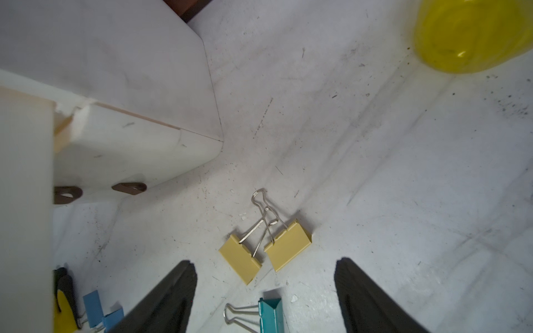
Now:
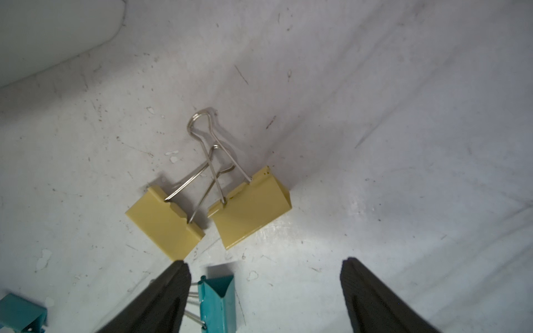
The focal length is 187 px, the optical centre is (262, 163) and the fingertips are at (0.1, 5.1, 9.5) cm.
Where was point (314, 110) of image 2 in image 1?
[319, 185]
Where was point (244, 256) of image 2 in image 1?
[287, 282]
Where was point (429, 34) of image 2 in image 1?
[373, 144]
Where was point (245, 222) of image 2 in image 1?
[285, 253]
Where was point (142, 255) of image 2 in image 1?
[221, 284]
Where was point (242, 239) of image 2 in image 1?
[284, 265]
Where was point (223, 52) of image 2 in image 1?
[269, 160]
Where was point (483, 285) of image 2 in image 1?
[463, 302]
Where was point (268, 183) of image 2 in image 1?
[297, 228]
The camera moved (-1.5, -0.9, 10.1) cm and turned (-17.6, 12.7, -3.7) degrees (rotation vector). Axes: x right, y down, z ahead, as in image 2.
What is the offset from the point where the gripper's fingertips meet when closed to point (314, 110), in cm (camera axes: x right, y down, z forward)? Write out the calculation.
Match in image 1: (319, 185)
Lens distortion: small
Without the rotation = (319, 185) rotated by (17.6, -12.7, 3.7) degrees = (276, 129)
Parallax in x = 276 - 314 = -38 px
Pixels from centre = 276 - 262 = 14 px
Depth = (focal length * move right - pixels from centre * move ahead) / parallax = (187 * (-1.5) - 14 * 10.1) / (-38) = (-280.5 - 141.4) / (-38) = -421.9 / (-38) = 11.1 cm
Right of the camera: about 3.0 cm
Down from the camera: about -2.9 cm
From the fingertips = (right, down, depth) - fingertips = (3.0, -2.9, 11.1) - (0.1, 5.1, 9.5) = (2.9, -8.0, 1.6) cm
Between the fingers? no
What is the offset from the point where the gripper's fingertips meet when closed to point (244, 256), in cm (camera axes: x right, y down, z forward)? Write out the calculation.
Match in image 1: (287, 282)
Lens distortion: small
Without the rotation = (287, 282) rotated by (17.6, -12.7, 3.7) degrees = (240, 212)
Parallax in y = 212 - 256 = -44 px
Pixels from centre = 212 - 163 = 49 px
Depth = (focal length * move down - pixels from centre * move ahead) / parallax = (187 * (-0.9) - 49 * 10.1) / (-44) = (-168.3 - 494.9) / (-44) = -663.2 / (-44) = 15.1 cm
Right of the camera: about -1.5 cm
Down from the camera: about 7.0 cm
From the fingertips = (right, down, depth) - fingertips = (-1.5, 7.0, 15.1) - (0.1, 5.1, 9.5) = (-1.6, 1.9, 5.6) cm
Between the fingers? no
